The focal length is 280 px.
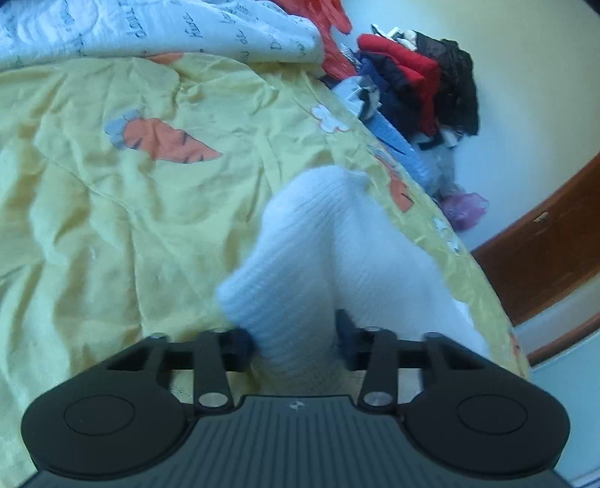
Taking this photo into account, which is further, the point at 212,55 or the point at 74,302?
the point at 212,55

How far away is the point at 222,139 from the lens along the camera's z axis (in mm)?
224

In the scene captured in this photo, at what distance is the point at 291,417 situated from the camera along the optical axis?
54mm

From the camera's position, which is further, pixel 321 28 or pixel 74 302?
pixel 321 28

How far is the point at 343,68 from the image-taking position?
618 millimetres

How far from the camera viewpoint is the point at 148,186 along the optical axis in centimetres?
15.4

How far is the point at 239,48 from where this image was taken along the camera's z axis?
27.9 centimetres

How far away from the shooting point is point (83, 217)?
11.7cm

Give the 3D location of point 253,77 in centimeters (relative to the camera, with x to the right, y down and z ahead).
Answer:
(-4.8, -19.5, 27.4)

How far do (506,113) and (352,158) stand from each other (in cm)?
207.4

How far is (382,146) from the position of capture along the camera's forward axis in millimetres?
541

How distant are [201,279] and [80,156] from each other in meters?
0.11

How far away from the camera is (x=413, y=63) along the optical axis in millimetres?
1156

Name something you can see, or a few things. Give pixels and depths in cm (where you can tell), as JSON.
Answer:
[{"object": "white ribbed knit garment", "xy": [322, 240]}, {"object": "brown wooden door", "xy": [543, 255]}, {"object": "yellow carrot-print bedspread", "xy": [112, 210], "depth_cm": 13.1}, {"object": "white printed quilt", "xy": [149, 26]}]

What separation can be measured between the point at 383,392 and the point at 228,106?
11.00 inches

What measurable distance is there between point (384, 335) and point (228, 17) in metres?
0.39

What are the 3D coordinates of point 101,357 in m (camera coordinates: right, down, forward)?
(-0.084, 0.047, 0.093)
